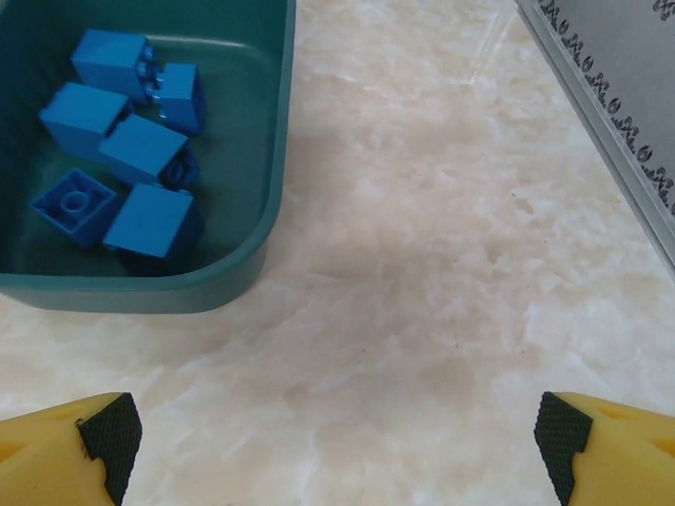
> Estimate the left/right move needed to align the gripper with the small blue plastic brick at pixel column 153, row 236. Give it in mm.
Left: 92 mm
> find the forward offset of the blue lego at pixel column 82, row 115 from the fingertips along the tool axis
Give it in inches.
7.1 in
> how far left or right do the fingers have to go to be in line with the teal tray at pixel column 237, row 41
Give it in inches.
Left: 3.0 in
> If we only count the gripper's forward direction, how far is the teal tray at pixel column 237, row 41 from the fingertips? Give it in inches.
11.3 in
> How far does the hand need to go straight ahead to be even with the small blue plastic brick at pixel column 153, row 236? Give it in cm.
12.2 cm
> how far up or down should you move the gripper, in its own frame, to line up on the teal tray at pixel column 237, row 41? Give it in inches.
Up: 3.3 in
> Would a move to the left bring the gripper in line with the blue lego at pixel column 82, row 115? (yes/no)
Yes
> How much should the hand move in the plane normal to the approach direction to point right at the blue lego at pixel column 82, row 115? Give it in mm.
Left: 147 mm, then up: 43 mm
